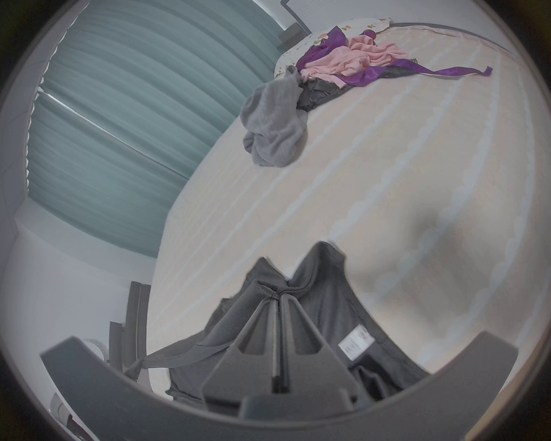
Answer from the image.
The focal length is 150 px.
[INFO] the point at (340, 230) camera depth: 16.3 cm
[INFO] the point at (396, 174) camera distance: 13.7 cm
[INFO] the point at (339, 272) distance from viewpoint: 14.2 cm
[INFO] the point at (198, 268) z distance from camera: 36.5 cm
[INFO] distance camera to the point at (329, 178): 19.9 cm
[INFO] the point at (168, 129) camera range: 106.1 cm
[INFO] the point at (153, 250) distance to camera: 199.8 cm
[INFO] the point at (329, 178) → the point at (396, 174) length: 8.8 cm
